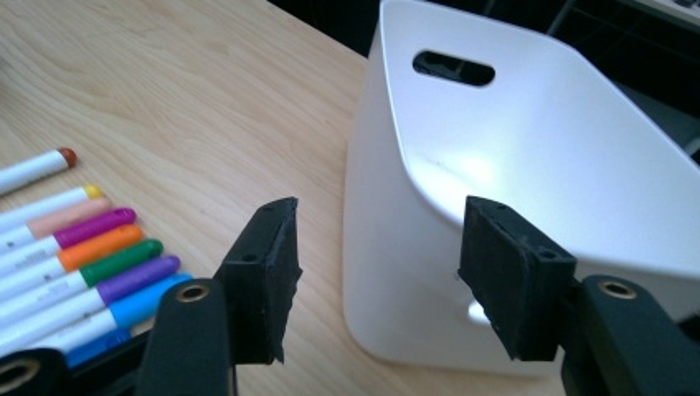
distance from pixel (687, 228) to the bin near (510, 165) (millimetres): 179
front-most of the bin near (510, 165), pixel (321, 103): bin near (510, 165)
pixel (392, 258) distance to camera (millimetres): 177
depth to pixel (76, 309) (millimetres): 202
